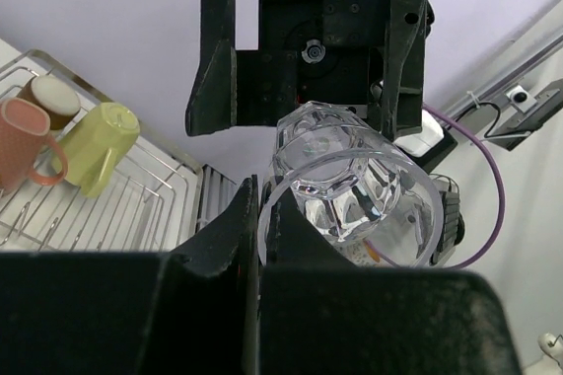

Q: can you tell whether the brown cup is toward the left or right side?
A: Left
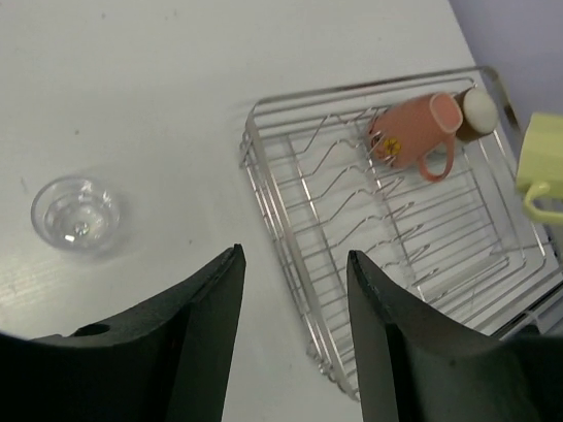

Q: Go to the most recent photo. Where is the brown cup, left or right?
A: Right
